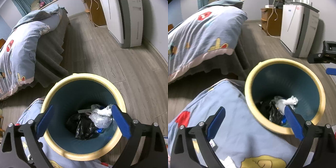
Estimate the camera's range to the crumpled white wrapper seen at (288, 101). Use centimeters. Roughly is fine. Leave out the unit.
36
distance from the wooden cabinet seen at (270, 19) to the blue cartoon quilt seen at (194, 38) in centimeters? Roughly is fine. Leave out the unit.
111
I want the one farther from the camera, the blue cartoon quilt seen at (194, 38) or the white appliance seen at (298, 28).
white appliance
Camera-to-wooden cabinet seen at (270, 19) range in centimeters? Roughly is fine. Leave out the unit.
87
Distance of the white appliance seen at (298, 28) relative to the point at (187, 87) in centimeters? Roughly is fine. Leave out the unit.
114
